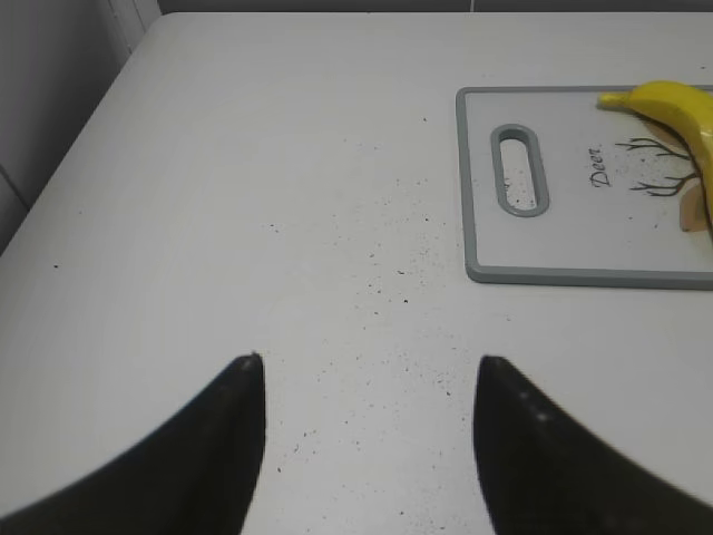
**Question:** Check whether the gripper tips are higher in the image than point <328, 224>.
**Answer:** no

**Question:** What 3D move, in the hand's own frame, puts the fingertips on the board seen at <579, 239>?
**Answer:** right by 15.9 cm / down by 6.2 cm / forward by 28.1 cm

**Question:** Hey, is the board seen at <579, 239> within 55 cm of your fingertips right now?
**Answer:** yes

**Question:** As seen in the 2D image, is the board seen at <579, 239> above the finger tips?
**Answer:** yes

